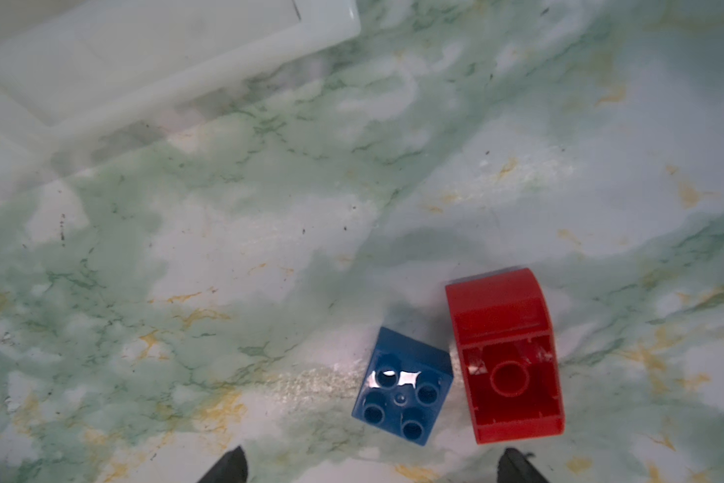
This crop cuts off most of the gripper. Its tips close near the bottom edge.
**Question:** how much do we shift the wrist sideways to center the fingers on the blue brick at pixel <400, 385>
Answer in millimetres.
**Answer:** 14 millimetres to the right

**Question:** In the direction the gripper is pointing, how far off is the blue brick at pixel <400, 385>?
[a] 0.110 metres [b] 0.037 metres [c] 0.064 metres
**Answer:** [b] 0.037 metres

